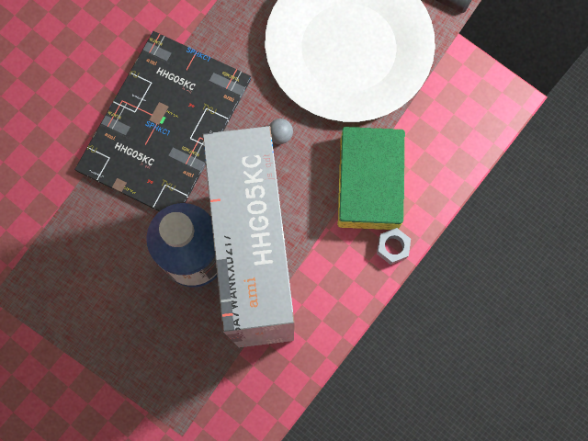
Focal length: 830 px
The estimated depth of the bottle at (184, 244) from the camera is 0.747 m.
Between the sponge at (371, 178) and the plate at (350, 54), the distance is 0.157 m.
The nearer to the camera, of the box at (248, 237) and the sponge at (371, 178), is the box.
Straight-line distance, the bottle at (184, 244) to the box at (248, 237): 0.092 m.
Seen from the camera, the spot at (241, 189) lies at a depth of 0.687 m.
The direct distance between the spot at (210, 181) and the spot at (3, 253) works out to 0.316 m.
